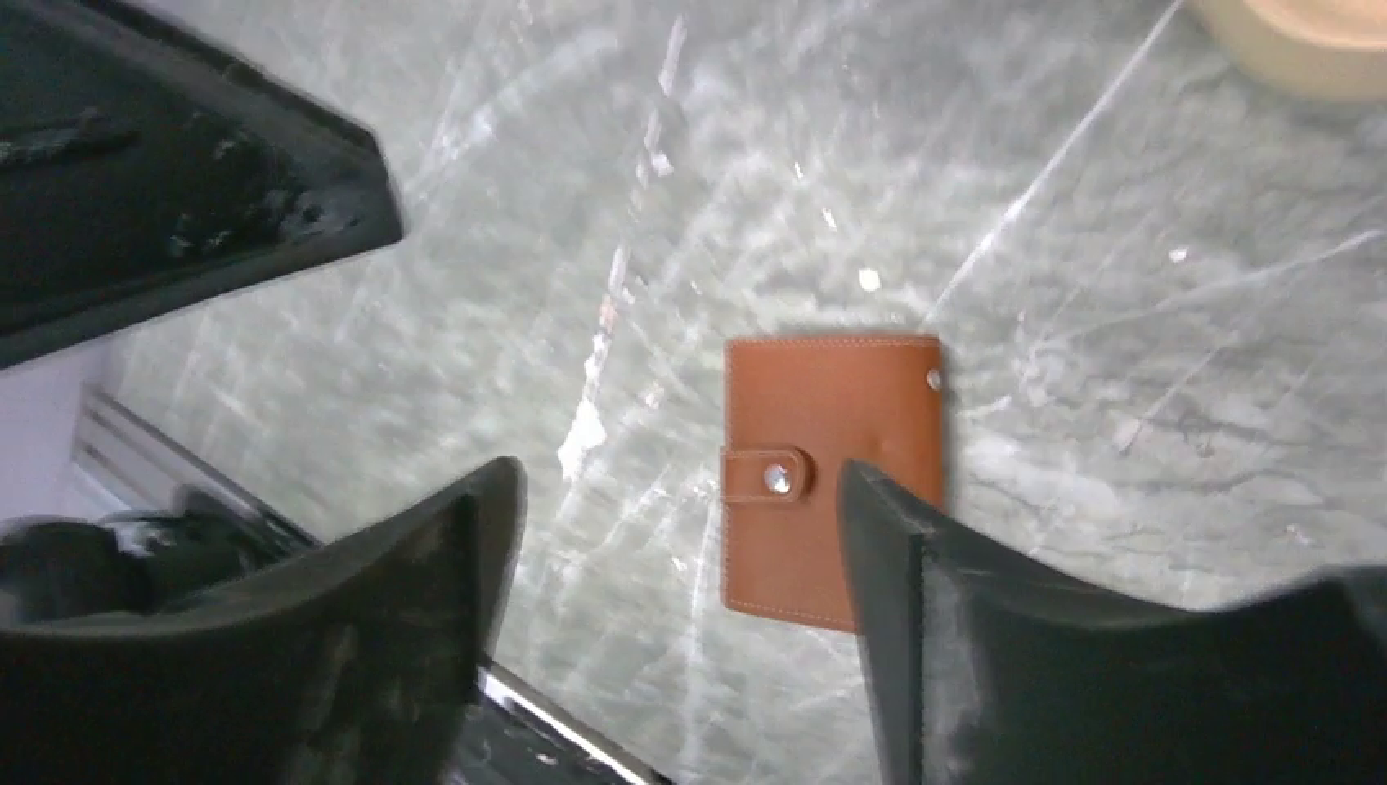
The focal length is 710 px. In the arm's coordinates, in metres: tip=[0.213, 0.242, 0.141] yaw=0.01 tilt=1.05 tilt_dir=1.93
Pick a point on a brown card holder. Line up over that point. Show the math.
Brown card holder: pixel (834, 396)
Spot straight below the gripper: (875, 464)
Gap right in the picture ≈ -0.009 m
Gap up in the picture ≈ 0.024 m
Picture right, in the arm's axes = (cos(yaw), sin(yaw)) = (cos(0.01), sin(0.01)) = (1.000, 0.010)
Picture up, in the arm's axes = (-sin(yaw), cos(yaw)) = (-0.010, 1.000)
Move = gap right × picture right + gap up × picture up = -0.009 × (1.000, 0.010) + 0.024 × (-0.010, 1.000) = (-0.009, 0.024) m
Target = tip + move = (0.213, 0.242) + (-0.009, 0.024) = (0.204, 0.266) m
Distance to move = √((-0.009)² + 0.024²) = 0.026 m
Lined up before moving (within 0.02 m)? 0.026 ≥ 0.02, so no
